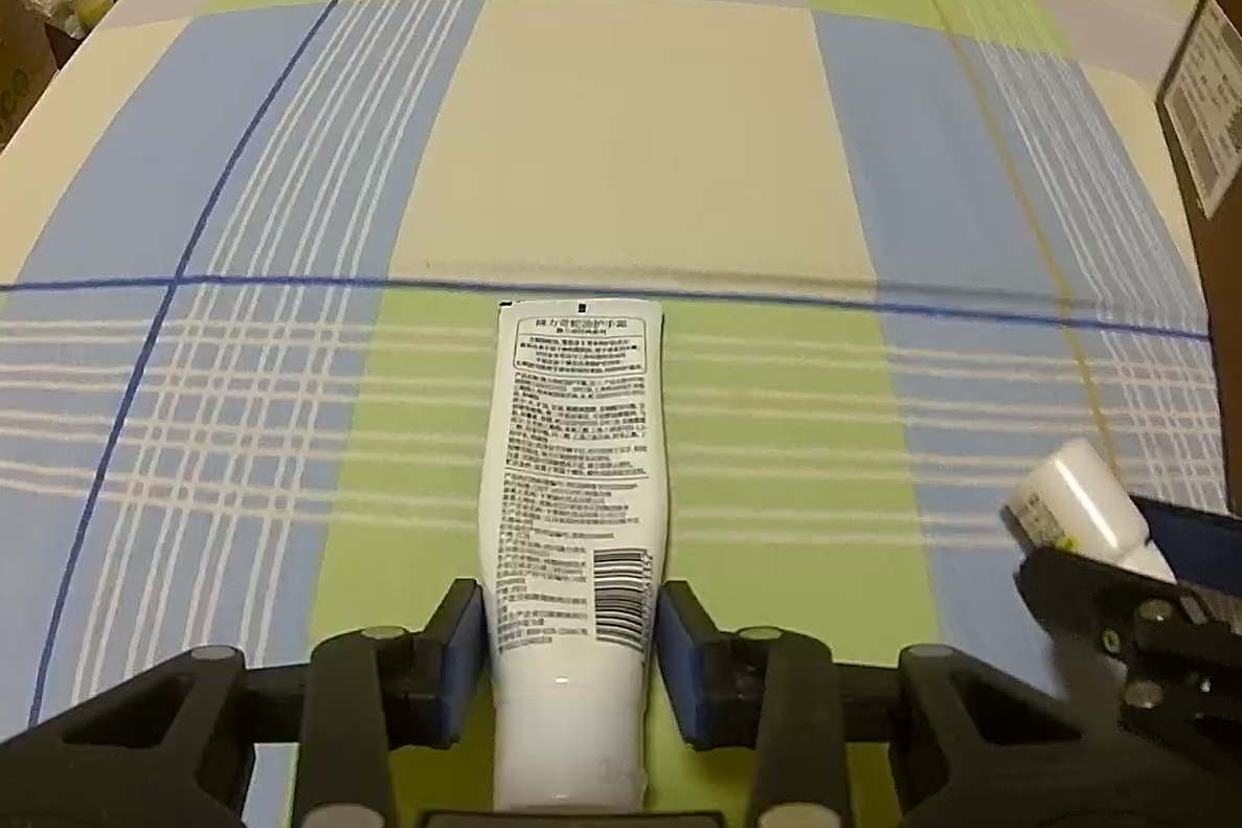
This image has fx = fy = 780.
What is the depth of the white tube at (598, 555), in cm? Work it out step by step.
True span ≈ 3.9 cm
Opposite edges: (478, 555), (665, 555)
Span in pixels = 665 − 478 = 187 px
Depth = focal length × true span ÷ span in pixels = 780 × 3.9 ÷ 187 = 16.3 cm
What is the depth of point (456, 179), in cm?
24.7
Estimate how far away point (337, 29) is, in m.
0.301
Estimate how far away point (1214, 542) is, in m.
0.141
